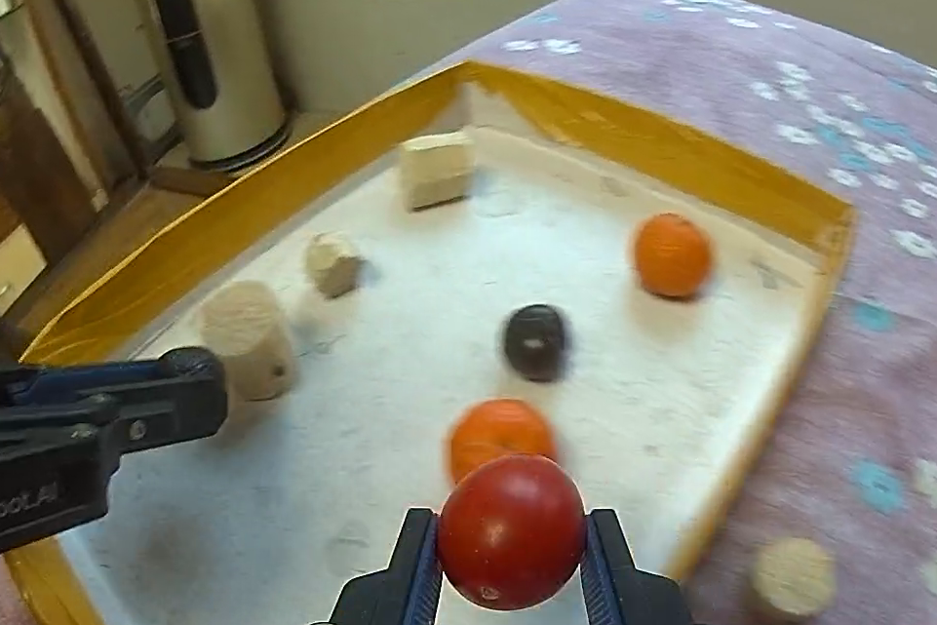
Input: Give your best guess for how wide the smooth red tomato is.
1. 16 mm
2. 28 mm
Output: 2.
